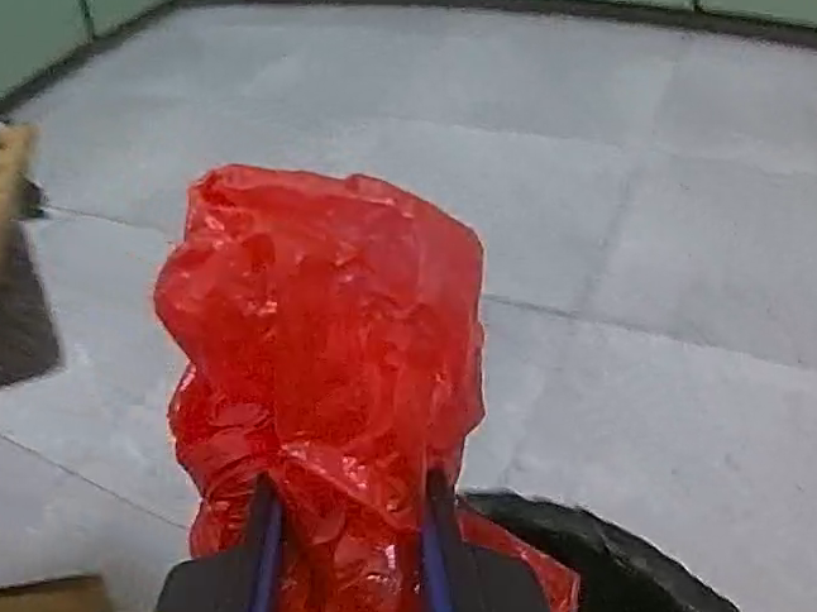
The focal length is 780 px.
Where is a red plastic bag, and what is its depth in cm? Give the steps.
Pixel: (323, 307)
Opposite edges: (177, 455), (460, 455)
Apparent size = 460 - 177 = 283 px
Real size ≈ 4.3 cm
Distance from the camera = focal length * real size / apparent size = 780 * 4.3 / 283 = 11.9 cm
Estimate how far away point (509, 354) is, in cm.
98.1
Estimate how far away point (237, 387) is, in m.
0.113
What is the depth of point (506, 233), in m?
1.186
